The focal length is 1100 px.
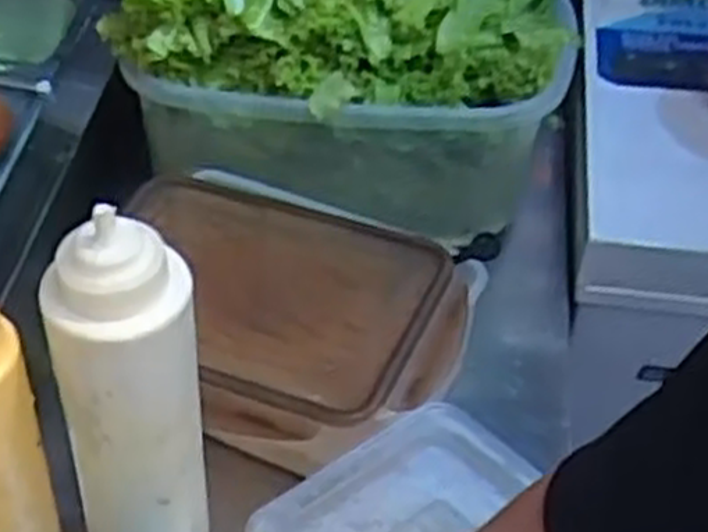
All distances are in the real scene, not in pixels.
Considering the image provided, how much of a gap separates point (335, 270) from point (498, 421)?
7.01 inches

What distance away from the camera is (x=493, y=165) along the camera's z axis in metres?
0.868

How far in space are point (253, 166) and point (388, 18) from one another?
0.500 ft

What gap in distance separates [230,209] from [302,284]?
0.099 m

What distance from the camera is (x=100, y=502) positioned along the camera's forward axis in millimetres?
612

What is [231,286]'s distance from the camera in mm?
721

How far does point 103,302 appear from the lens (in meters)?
0.527

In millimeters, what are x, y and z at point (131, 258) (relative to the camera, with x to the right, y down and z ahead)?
(-109, -4, 533)

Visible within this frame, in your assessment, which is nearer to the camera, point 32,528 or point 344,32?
point 32,528

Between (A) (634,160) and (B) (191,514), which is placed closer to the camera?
(B) (191,514)

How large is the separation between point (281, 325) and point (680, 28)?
60.2 cm

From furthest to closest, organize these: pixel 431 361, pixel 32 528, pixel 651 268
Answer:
pixel 651 268 → pixel 431 361 → pixel 32 528

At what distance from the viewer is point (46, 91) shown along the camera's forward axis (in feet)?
2.921

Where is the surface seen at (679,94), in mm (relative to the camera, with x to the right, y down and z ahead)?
(282, -148, 1028)

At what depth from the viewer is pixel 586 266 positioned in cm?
88.7

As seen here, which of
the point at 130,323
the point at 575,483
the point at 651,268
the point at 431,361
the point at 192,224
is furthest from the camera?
the point at 651,268

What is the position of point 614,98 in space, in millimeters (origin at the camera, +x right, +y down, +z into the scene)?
(226, -145, 1023)

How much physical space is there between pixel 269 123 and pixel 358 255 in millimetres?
152

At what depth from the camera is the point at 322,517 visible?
1.999ft

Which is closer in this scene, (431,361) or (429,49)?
(431,361)

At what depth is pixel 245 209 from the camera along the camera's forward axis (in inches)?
31.47

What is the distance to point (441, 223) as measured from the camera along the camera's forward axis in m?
0.899

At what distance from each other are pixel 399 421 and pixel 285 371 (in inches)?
3.05
